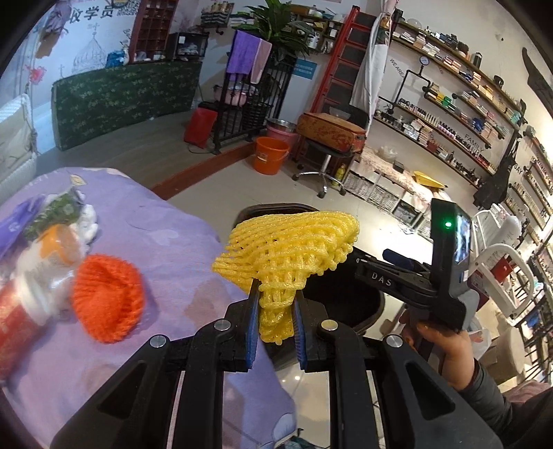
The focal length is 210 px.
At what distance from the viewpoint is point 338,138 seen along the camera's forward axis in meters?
1.380

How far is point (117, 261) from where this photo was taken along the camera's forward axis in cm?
15.5

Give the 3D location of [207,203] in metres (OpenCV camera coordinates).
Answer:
(-0.446, -0.180, 1.288)

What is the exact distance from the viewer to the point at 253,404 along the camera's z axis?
0.140m

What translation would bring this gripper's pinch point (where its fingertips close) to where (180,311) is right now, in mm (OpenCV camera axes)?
(-96, 44, 55)

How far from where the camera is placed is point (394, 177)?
1.585 m

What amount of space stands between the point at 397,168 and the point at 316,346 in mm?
2015

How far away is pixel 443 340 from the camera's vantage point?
11.5 centimetres

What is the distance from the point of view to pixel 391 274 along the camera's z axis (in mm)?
157

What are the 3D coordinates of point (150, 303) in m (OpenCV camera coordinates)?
(-0.129, 0.073, 0.179)

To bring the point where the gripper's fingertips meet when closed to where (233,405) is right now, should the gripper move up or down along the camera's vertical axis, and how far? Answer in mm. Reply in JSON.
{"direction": "down", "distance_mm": 113}

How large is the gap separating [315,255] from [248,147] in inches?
75.63

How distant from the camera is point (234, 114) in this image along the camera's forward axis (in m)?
1.476

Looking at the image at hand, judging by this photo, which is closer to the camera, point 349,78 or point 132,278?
point 132,278

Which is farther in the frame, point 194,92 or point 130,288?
point 194,92

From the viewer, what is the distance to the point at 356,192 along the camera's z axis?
6.161 ft

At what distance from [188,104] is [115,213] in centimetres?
276.1

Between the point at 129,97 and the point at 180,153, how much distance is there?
114.0 cm

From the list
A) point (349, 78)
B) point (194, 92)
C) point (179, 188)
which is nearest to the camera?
point (179, 188)

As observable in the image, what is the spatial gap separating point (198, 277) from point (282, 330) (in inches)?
5.77

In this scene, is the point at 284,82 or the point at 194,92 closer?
the point at 284,82

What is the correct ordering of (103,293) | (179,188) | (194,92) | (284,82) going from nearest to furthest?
1. (103,293)
2. (179,188)
3. (284,82)
4. (194,92)

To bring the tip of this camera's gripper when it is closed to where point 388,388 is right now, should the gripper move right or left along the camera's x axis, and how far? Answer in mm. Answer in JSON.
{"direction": "right", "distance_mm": 36}

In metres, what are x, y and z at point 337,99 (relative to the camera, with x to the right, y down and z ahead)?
(0.550, -1.207, 1.611)

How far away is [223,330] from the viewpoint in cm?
7.3

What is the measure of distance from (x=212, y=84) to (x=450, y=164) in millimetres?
2840

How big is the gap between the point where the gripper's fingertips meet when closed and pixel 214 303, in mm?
107
